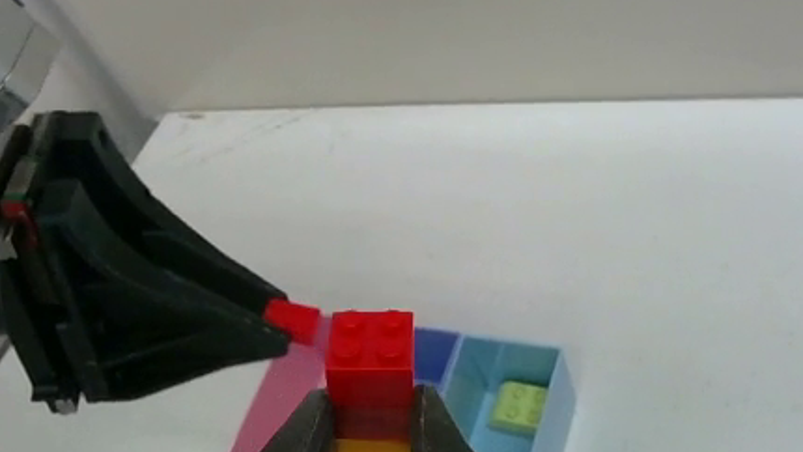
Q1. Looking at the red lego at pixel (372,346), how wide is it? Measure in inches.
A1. About 0.6 in.

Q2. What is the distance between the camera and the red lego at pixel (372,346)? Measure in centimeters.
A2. About 13.6 cm.

